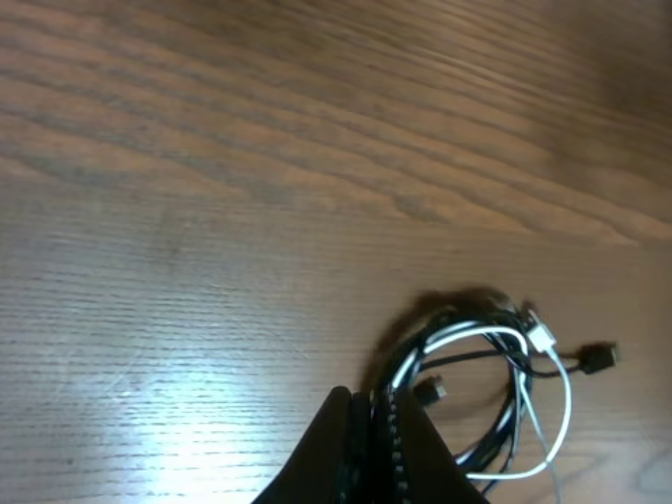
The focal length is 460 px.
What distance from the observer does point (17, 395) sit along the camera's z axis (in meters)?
0.22

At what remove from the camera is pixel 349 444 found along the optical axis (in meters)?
0.07

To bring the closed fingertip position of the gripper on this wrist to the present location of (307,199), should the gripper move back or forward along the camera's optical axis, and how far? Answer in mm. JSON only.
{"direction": "forward", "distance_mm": 148}

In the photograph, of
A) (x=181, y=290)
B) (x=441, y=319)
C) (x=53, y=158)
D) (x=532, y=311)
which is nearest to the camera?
(x=53, y=158)

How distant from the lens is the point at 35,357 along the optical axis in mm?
220

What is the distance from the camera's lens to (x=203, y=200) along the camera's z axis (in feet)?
0.75

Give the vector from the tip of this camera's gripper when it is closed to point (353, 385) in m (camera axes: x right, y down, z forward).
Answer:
(0.004, 0.047, 0.179)

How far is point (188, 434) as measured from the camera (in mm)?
250

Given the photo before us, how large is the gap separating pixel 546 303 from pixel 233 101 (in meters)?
0.24

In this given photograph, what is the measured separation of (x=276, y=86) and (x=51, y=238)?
0.12 metres

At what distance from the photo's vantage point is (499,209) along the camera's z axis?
280mm

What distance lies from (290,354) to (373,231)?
0.273 ft

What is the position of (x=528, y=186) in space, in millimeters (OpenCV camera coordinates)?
(124, -42, 283)

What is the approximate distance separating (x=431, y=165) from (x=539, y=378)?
6.87 inches

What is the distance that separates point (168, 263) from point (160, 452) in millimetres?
103

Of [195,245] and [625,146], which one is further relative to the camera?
[625,146]

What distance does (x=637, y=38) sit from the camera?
0.29 meters

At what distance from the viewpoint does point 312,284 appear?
25.3 centimetres

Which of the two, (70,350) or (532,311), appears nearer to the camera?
(70,350)

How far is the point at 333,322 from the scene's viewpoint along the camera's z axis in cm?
26.2

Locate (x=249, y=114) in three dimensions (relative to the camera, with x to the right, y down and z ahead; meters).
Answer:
(-0.041, -0.067, 0.225)

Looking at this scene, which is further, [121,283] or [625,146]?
[625,146]

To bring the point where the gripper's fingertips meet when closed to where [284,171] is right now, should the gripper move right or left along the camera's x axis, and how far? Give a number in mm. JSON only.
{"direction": "left", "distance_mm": 33}

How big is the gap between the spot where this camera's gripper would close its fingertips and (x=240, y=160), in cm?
16.4

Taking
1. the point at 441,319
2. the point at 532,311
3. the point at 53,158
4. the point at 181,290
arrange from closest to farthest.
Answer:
the point at 53,158 → the point at 181,290 → the point at 441,319 → the point at 532,311

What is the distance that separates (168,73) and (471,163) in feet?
0.55

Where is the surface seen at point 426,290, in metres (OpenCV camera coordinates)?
(0.056, 0.024, 0.276)
